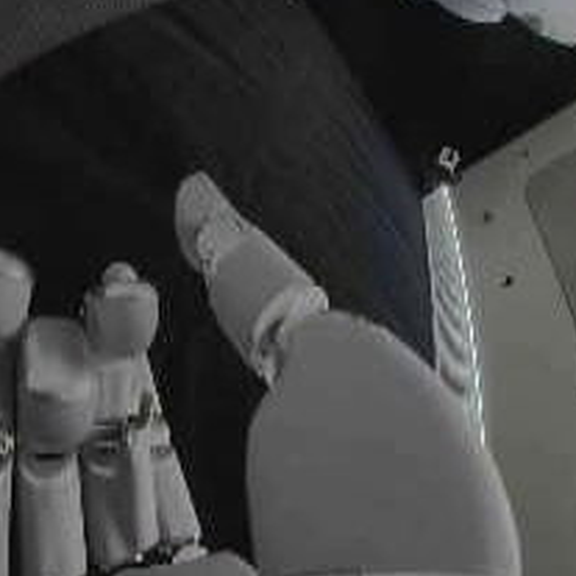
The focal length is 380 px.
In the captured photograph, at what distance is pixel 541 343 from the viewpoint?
1648 millimetres

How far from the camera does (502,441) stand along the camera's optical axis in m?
1.534

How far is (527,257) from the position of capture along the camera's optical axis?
1.970 meters

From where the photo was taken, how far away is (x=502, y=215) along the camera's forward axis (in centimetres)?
228.5

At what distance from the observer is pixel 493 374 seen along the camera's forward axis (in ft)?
5.762

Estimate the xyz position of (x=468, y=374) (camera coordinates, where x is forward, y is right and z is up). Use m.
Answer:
(1.809, 0.935, -0.326)

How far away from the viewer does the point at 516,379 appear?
65.16 inches

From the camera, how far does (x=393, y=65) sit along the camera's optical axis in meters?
2.525

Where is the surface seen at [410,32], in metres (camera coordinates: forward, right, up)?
(2.400, 0.898, 1.424)

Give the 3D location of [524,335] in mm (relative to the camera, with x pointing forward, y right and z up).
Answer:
(1743, 1216, -159)

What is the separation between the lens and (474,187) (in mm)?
2629

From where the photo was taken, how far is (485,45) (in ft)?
7.572
